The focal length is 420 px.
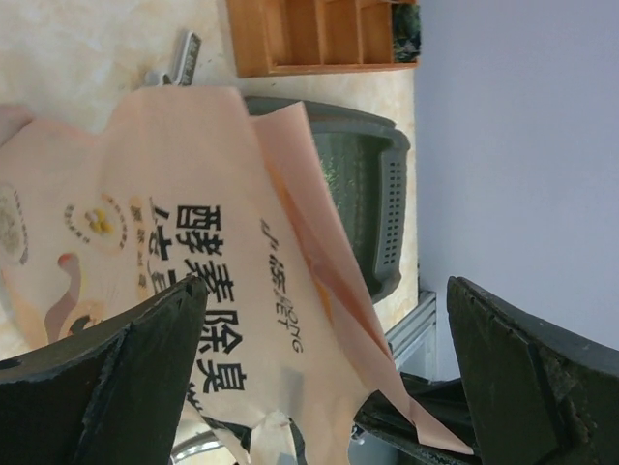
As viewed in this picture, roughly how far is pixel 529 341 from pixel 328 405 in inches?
3.73

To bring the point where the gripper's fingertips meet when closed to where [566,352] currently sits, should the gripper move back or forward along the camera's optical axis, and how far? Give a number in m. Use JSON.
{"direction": "back", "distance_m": 0.070}

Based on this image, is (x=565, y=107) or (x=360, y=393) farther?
(x=565, y=107)

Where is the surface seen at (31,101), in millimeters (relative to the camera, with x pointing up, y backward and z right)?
(96, -311, -204)

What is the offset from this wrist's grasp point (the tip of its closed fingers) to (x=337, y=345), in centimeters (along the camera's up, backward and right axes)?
(-2.2, -0.5, 0.5)

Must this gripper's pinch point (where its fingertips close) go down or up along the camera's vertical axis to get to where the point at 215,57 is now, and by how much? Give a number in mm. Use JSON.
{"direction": "up", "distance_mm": 197}

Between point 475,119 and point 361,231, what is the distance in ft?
1.130

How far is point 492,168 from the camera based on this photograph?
0.783 meters

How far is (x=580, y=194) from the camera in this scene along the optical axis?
700 millimetres

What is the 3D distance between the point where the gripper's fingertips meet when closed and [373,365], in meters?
0.033

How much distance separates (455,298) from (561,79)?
0.706 metres

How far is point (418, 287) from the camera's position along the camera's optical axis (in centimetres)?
87.6

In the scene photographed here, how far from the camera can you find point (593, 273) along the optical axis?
71.9 cm

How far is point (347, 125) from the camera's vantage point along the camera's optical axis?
441 millimetres

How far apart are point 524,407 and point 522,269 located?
31.47 inches

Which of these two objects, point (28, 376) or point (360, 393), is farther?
point (360, 393)

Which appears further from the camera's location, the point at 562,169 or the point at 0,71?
the point at 562,169

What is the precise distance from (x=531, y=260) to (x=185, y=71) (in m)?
0.699

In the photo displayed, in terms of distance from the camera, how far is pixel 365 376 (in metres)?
0.151

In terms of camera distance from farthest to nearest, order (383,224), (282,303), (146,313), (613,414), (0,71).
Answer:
(383,224) → (0,71) → (282,303) → (146,313) → (613,414)

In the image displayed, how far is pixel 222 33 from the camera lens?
0.431 metres

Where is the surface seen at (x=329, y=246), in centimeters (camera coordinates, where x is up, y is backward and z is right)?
(-0.5, -14.5, 0.7)

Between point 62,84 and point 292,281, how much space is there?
0.282 m

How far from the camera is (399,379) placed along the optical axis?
0.147 m

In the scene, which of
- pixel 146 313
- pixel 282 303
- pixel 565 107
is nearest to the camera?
pixel 146 313

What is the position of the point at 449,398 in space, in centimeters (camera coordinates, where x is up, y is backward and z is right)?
(-7.3, -18.0, 6.1)

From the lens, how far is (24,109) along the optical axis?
0.308 metres
